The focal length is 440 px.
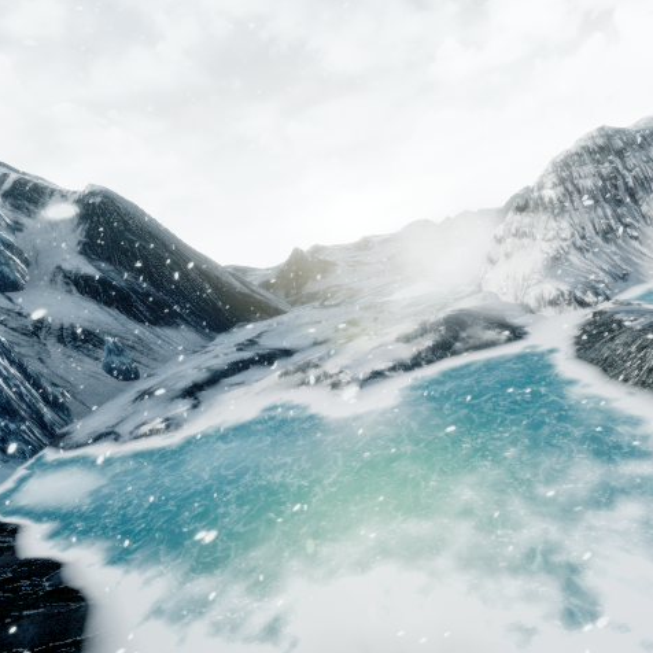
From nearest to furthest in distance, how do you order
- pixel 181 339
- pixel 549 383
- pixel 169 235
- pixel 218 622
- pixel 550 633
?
pixel 550 633 → pixel 218 622 → pixel 549 383 → pixel 181 339 → pixel 169 235

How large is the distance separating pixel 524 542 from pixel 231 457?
7.29 metres

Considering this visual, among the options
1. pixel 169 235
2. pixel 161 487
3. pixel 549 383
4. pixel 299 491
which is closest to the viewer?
pixel 299 491

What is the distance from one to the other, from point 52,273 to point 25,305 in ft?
9.80

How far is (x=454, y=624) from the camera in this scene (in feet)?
13.8

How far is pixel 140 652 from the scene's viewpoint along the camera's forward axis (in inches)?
205

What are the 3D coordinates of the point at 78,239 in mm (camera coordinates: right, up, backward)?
(-13999, 4768, -27326)

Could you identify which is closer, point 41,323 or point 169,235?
point 41,323

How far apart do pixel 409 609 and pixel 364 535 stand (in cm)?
167

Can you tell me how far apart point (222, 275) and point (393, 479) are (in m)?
26.2

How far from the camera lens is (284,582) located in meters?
5.76

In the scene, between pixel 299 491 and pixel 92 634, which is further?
pixel 299 491

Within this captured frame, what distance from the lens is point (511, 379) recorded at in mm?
9917

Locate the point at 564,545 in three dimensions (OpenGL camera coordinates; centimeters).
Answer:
(291, -267, -486)

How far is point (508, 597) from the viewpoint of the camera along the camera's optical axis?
4393mm

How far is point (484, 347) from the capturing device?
38.6 feet

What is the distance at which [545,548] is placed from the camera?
4914 millimetres

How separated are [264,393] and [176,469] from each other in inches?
150

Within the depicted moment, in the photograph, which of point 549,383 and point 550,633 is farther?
point 549,383

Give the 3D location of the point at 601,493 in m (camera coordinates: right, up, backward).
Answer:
(3.77, -2.29, -5.48)

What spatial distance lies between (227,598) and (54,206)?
31.6 metres

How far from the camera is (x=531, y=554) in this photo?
16.0 ft

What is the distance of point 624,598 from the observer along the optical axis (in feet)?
13.0
